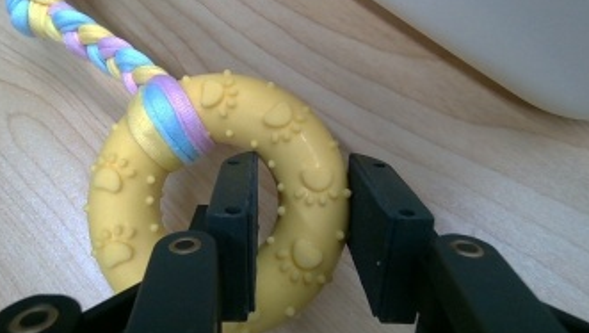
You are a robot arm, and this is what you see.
Q1. Find the braid. Give the pixel, then the depth in inches.
A1. 95,34, 4.1 inches

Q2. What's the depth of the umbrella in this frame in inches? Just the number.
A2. no umbrella visible

